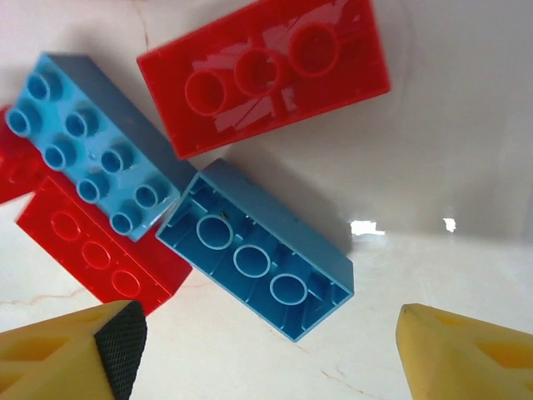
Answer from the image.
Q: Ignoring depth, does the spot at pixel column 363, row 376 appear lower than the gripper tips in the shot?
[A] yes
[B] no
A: A
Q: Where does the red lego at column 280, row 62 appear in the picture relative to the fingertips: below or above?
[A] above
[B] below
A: A
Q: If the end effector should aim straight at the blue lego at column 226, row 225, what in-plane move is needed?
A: 1.5 centimetres left; 1.2 centimetres up
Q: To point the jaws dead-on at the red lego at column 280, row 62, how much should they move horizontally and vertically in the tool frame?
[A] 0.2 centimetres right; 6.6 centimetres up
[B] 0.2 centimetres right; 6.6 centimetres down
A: A
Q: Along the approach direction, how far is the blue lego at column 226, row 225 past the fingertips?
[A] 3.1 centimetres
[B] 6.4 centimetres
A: A
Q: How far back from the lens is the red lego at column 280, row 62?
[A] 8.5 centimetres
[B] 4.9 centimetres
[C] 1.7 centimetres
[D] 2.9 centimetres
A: A
